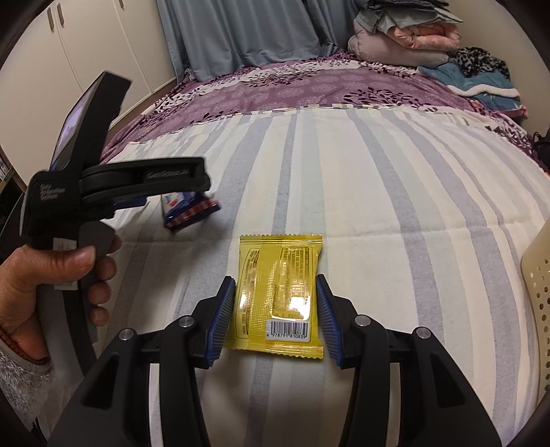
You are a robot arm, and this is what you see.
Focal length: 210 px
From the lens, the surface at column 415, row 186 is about 157 mm away.
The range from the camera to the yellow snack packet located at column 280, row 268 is 121 mm.
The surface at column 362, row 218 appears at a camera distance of 149 mm.
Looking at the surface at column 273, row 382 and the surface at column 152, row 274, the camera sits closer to the surface at column 273, row 382.
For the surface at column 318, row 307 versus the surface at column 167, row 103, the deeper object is the surface at column 167, row 103.
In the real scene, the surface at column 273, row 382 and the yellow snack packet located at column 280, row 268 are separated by 67 mm, point to point.
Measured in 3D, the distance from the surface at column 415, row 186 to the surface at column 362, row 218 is 68 mm.
